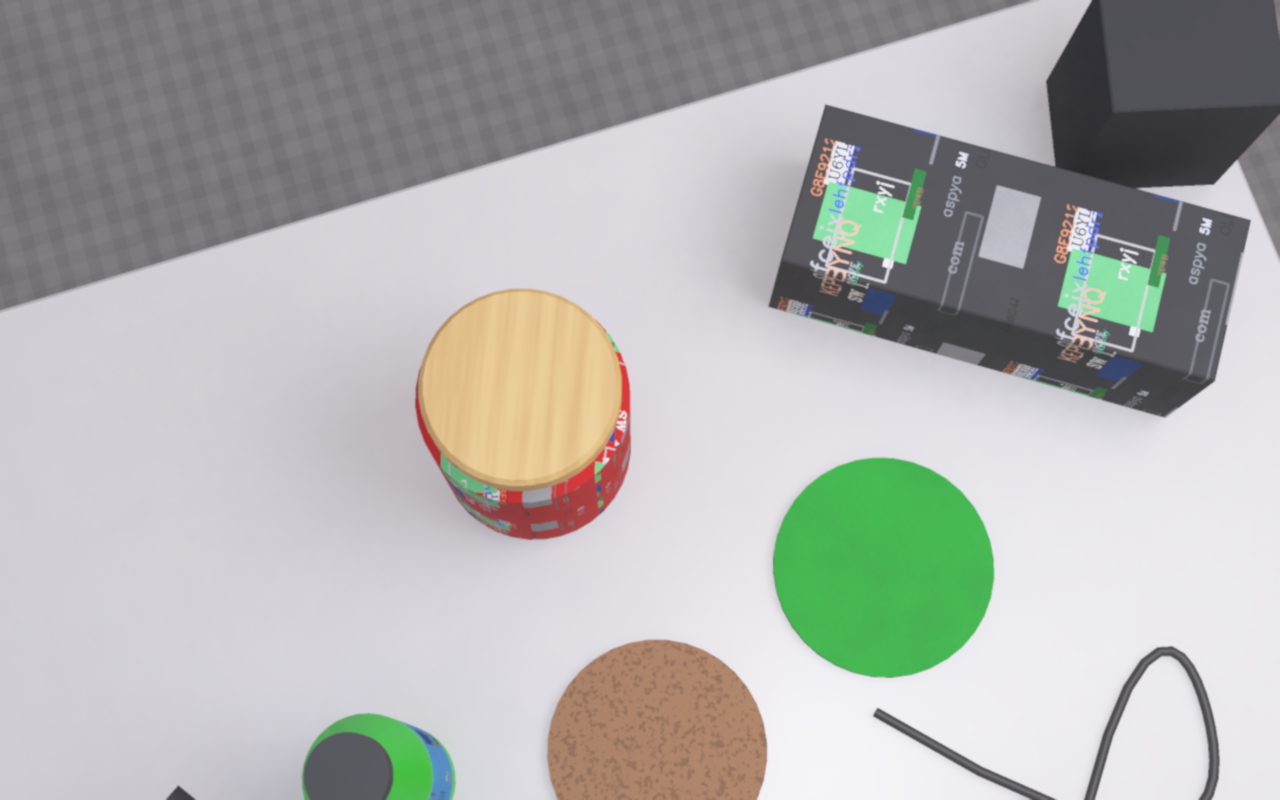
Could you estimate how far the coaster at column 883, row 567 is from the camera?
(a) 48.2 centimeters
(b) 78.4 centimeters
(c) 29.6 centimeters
(b) 78.4 centimeters
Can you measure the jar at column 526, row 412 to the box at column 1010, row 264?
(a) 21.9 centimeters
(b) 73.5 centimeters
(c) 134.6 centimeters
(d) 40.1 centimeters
(a) 21.9 centimeters
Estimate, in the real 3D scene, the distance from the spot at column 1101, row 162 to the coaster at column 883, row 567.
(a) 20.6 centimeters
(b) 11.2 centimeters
(a) 20.6 centimeters
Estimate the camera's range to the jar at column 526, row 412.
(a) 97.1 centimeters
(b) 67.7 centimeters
(b) 67.7 centimeters
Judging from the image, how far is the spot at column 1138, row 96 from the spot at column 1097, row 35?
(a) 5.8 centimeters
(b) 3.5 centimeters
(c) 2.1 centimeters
(b) 3.5 centimeters
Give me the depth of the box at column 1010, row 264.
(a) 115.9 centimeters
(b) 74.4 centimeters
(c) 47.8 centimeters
(b) 74.4 centimeters
